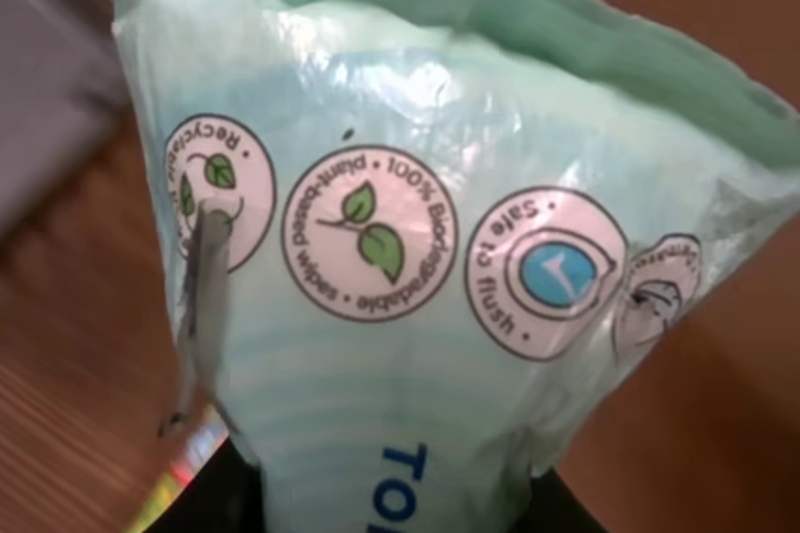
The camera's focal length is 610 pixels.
**Question:** left or right to line up w/ the teal packet?
**Answer:** right

**Question:** Vertical offset of the teal packet w.r.t. gripper axis, gripper frame.
**Answer:** up 4.2 cm

